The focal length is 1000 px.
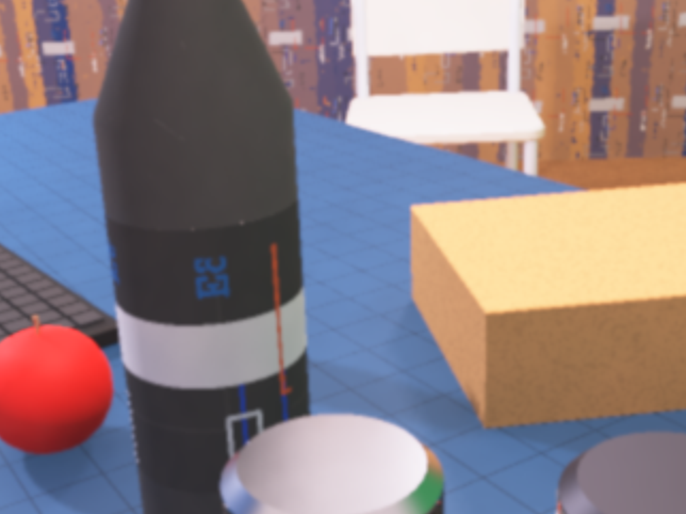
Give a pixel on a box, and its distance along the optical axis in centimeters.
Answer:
(655, 301), 49.8 centimeters

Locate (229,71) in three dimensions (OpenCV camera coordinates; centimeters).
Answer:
(-4.0, -6.5, 34.6)

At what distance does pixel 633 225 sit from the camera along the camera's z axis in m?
0.599

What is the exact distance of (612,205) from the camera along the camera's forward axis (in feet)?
2.083

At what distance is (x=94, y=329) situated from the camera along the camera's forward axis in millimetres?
609

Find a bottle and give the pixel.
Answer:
[194, 186]

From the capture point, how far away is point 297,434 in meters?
0.248

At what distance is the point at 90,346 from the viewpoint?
0.494 m

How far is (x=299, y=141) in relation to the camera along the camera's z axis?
110.7 centimetres

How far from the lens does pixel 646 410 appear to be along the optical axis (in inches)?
20.42

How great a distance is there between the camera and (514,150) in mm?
2598
